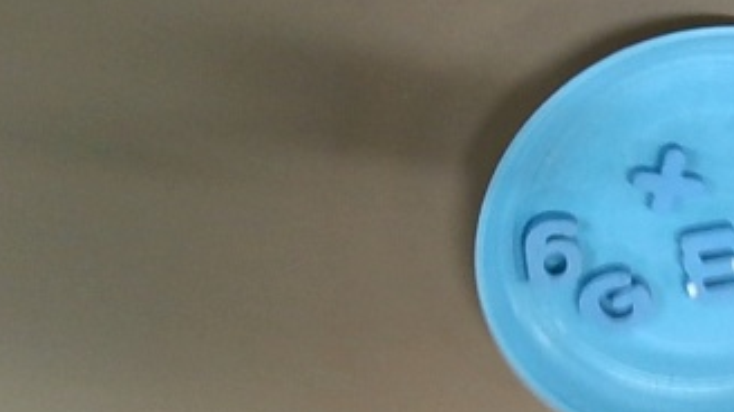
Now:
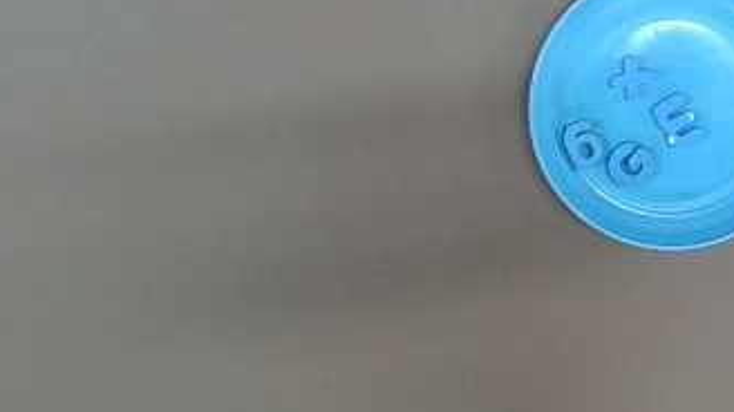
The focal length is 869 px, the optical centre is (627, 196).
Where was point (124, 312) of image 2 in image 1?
out of view
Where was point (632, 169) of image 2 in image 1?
[615, 309]
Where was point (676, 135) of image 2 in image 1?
[702, 284]
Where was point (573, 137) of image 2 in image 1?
[543, 241]
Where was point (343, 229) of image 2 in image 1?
[107, 259]
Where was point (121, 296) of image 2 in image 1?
out of view
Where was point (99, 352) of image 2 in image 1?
out of view
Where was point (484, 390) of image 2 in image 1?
out of view
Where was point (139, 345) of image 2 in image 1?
out of view
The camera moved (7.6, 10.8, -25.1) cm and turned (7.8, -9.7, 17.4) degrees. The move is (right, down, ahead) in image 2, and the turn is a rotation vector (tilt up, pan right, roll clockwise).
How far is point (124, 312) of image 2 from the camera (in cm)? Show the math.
Match in image 1: out of view, so can't triangulate
Depth by eye ≈ 65.1 cm
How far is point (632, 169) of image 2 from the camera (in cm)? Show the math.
Match in image 1: (615, 309)
Lens distortion: small
With the camera's turn undone = (615, 309) rotated by (-7.8, 9.7, -17.4) degrees = (817, 409)
Parallax in y = 409 − 169 = 240 px
Pixels from centre = 409 − 196 = 213 px
Depth = (focal length × move down − pixels from centre × move ahead) / parallax = (869 × 10.8 − 213 × (-25.1)) / 240 = (9385.2 − (-5346.3)) / 240 = 14731.5 / 240 = 61.4 cm
